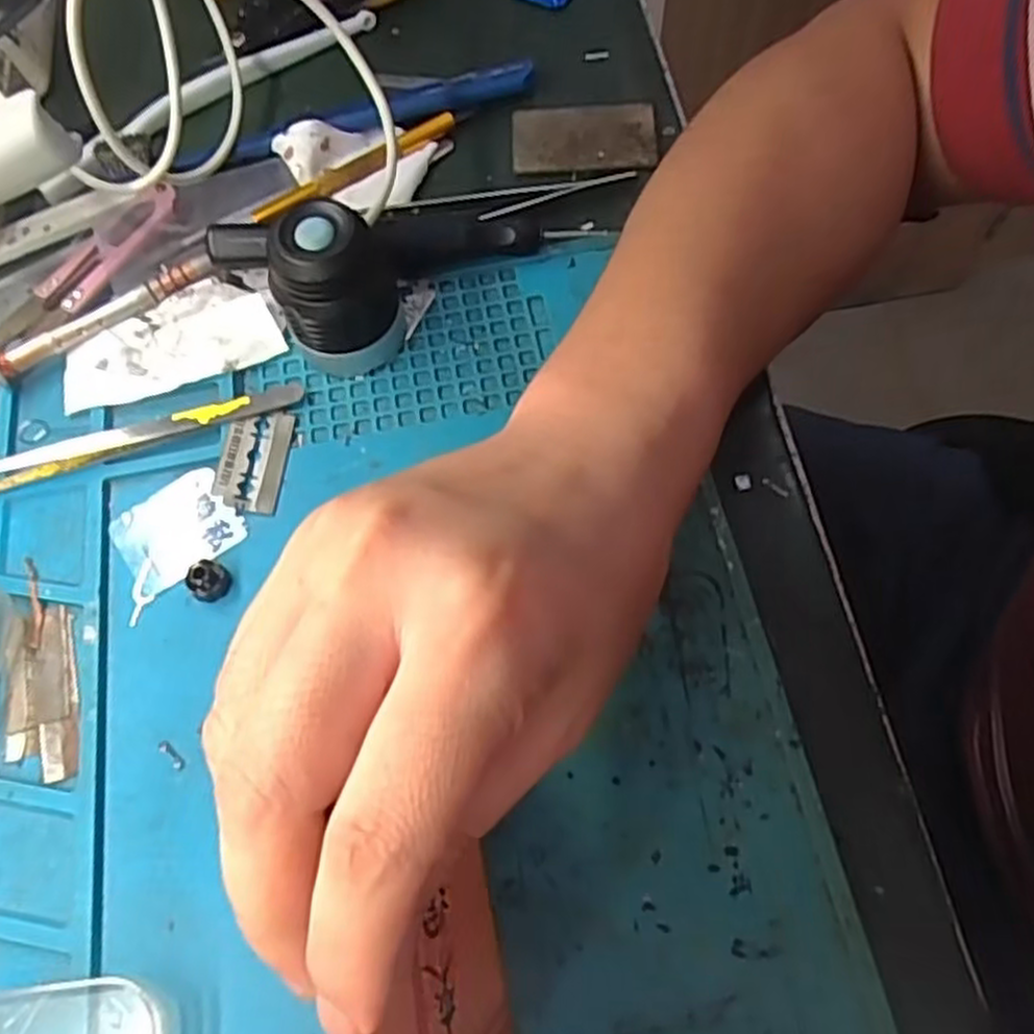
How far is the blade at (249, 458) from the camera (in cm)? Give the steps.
Edges: (279, 412), (254, 514)
Physical size ≈ 3.7 cm
Size in the image = √((279 - 254)² + (514 - 412)²) = 105 px
Focal length ≈ 820 px
Depth = focal length × physical size / size in the image = 820 × 3.7 / 105 = 28.9 cm
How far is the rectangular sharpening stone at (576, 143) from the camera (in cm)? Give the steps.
Edges: (511, 144), (658, 135)
Physical size ≈ 6.2 cm
Size in the image = √((658 - 511)² + (144 - 135)²) = 147 px
Depth = focal length × physical size / size in the image = 820 × 6.2 / 147 = 34.6 cm
